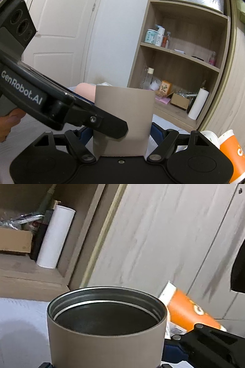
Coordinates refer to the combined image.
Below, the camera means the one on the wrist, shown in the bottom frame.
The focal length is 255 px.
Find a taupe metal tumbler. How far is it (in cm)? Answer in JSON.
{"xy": [106, 350], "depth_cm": 11.7}
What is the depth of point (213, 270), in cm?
83.2
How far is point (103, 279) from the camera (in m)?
0.653
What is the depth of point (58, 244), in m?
0.674
